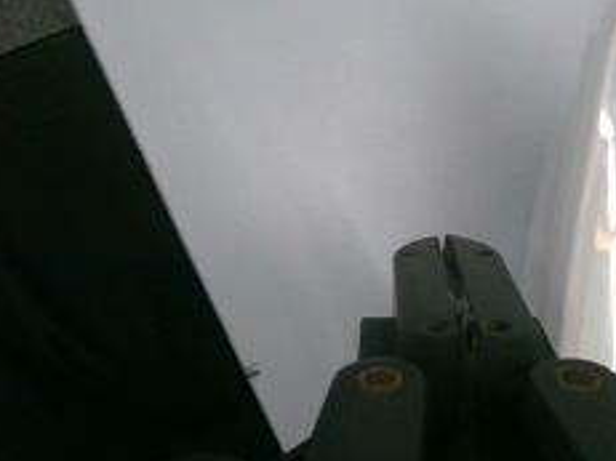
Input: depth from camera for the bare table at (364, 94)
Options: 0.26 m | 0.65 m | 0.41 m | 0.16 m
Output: 0.16 m
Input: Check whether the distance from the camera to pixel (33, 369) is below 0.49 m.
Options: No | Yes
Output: Yes
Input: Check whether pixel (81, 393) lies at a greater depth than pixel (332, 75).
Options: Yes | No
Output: Yes
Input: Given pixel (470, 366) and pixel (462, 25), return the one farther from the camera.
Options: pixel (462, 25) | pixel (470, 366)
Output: pixel (462, 25)
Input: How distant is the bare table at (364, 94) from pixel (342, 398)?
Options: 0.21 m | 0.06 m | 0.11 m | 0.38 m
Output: 0.11 m
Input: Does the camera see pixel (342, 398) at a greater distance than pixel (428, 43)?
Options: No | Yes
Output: No
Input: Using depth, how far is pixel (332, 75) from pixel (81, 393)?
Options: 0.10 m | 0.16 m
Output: 0.16 m
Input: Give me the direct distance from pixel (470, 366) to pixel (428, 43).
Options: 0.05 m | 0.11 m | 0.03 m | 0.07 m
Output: 0.11 m
